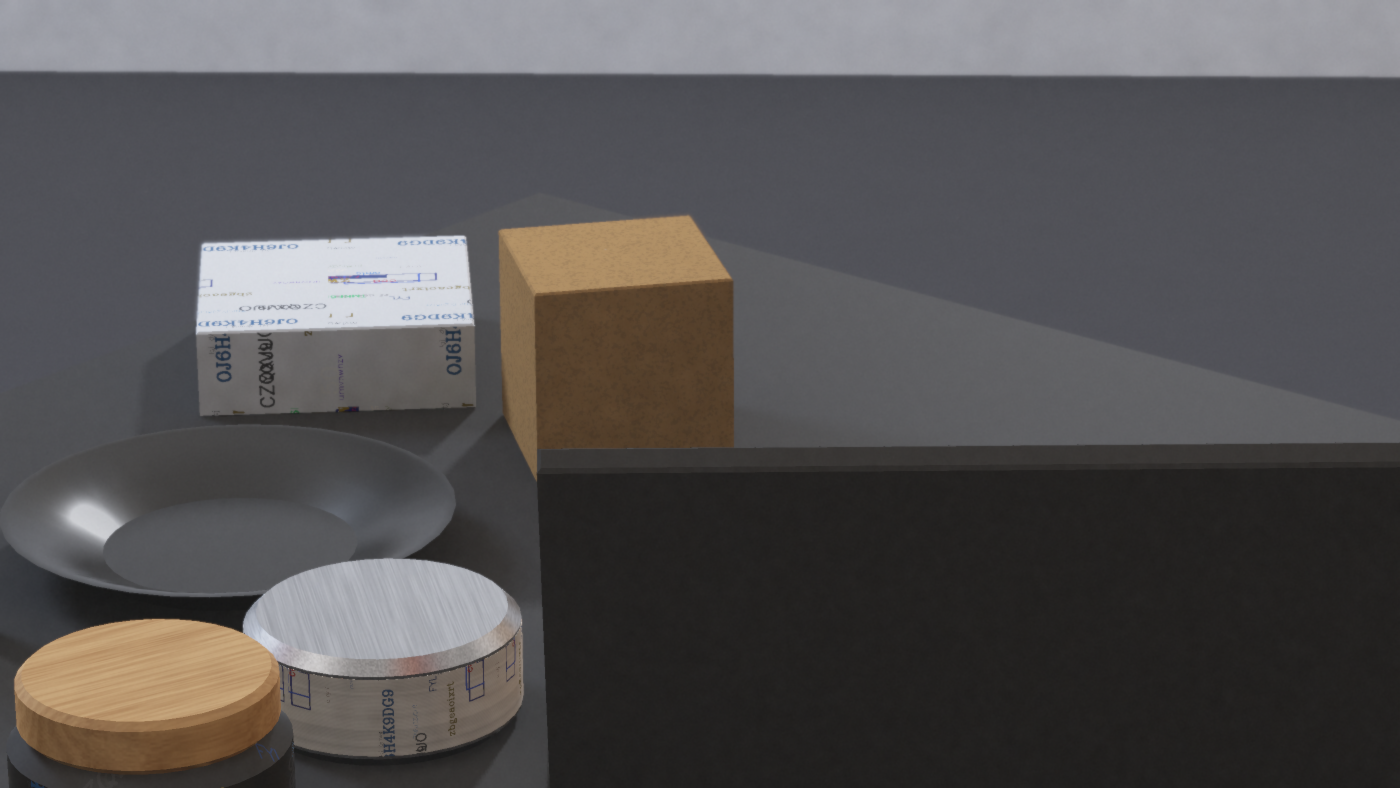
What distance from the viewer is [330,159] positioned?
4.649 meters

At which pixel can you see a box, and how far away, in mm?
(335,326), 1671 mm

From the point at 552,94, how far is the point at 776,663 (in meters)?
3.656

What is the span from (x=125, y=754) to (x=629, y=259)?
1.519 ft

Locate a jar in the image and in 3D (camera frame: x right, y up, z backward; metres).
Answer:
[151, 710], at (-0.141, -0.081, -1.204)

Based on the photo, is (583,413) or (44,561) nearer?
(44,561)

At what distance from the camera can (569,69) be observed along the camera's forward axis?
491.6 centimetres

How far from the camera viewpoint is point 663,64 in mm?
4911

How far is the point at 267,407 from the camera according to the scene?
1.678 meters

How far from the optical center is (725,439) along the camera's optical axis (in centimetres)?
162.4

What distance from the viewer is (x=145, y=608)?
151.8cm

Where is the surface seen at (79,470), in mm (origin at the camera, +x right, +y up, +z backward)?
(-211, -26, -1589)

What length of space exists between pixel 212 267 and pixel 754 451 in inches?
23.89

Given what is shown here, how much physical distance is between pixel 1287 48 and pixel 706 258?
10.934 ft

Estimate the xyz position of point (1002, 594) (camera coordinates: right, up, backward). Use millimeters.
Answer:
(77, -51, -1195)

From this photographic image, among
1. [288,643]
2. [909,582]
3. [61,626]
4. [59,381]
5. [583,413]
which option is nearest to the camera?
[909,582]

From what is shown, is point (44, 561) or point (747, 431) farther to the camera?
point (747, 431)

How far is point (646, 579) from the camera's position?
46.81 inches

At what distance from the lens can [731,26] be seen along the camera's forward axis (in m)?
4.894
